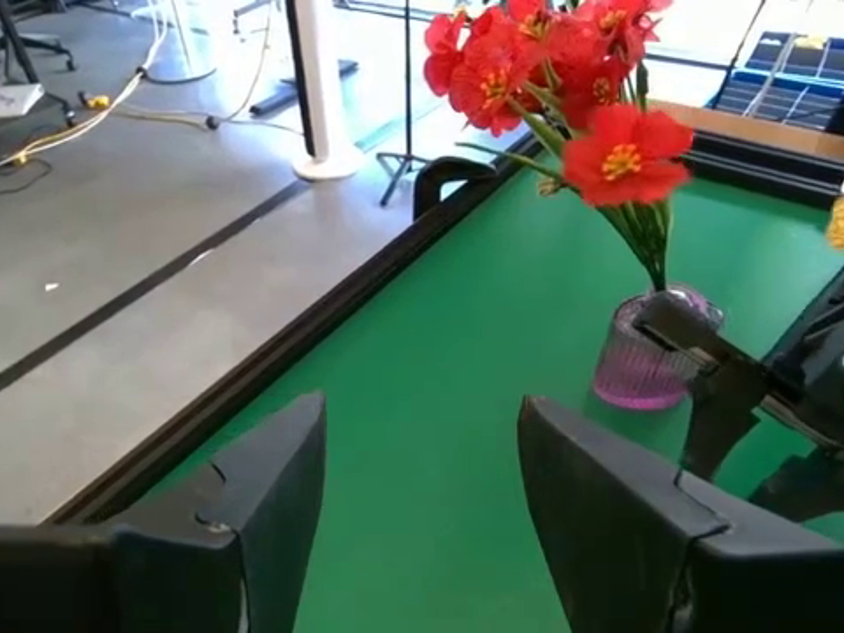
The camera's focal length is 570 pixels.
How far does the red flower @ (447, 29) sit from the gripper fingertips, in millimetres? About 195 mm.
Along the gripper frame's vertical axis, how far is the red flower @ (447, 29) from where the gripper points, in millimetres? It's 90 mm up in the gripper's frame.
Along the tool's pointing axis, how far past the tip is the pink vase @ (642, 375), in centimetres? 22.8 cm in the pointing direction.
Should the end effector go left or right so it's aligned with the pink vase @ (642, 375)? Right!
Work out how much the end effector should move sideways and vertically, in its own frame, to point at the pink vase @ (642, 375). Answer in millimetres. It's 166 mm right and 98 mm down.
